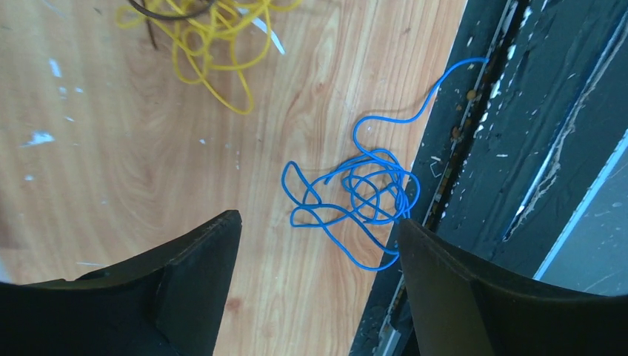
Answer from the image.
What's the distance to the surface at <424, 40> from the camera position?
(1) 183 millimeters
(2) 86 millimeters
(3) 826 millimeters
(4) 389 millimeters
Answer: (1) 183 millimeters
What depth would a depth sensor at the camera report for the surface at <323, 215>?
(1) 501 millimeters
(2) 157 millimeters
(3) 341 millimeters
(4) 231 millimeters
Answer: (4) 231 millimeters
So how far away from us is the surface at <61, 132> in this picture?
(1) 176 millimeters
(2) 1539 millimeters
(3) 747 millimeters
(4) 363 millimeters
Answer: (1) 176 millimeters
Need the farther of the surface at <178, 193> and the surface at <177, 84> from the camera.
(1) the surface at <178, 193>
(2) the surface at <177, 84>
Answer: (1) the surface at <178, 193>
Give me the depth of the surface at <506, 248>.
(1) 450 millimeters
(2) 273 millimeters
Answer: (2) 273 millimeters
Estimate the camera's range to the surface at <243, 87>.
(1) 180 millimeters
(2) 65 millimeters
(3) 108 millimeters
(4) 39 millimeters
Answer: (1) 180 millimeters
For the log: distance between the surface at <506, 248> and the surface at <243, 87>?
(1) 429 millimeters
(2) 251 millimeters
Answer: (2) 251 millimeters
